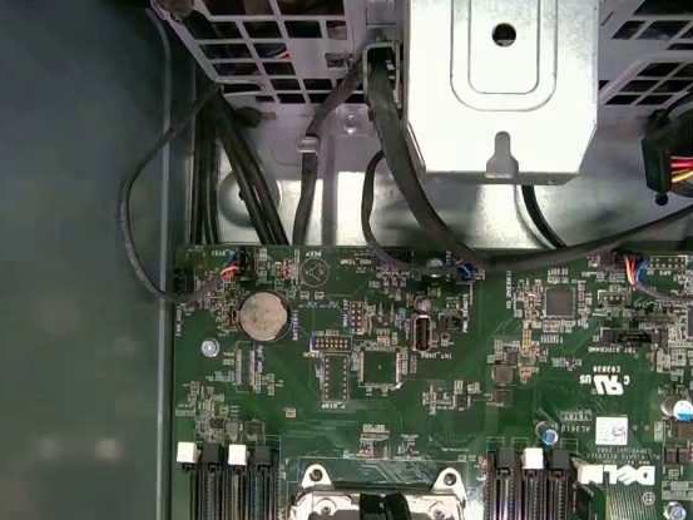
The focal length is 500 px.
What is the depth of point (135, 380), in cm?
18.7
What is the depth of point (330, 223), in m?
0.22
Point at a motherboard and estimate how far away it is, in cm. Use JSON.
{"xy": [560, 416], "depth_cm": 20.5}
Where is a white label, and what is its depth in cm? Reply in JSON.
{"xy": [610, 429], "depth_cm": 20.4}
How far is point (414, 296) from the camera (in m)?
0.21
